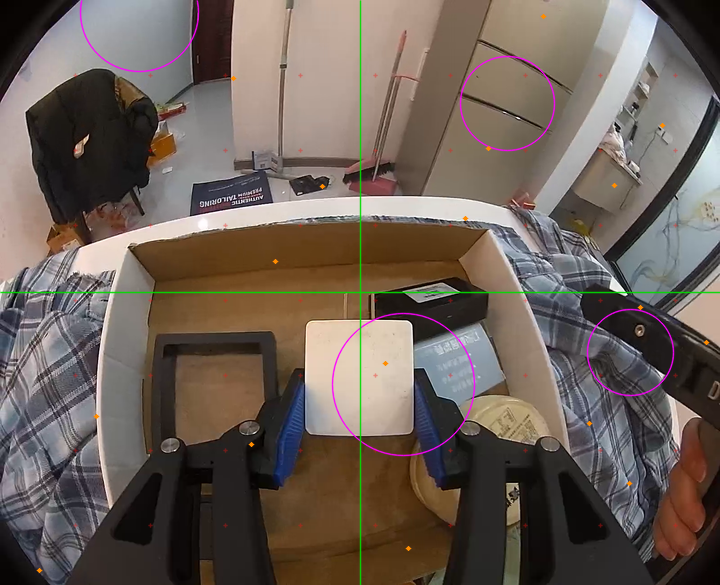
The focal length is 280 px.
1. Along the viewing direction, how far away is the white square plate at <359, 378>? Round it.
11 cm
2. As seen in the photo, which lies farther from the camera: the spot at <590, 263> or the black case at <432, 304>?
the spot at <590, 263>
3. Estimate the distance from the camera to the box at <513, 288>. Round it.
16 cm
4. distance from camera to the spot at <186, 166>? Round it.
134 cm
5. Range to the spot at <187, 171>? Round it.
132 cm
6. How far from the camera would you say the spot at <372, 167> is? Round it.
130 cm
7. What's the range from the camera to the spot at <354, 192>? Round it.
137 cm
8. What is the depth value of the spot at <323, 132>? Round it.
126 cm
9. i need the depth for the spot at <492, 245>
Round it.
17 cm
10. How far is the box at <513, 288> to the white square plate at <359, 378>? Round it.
12 cm
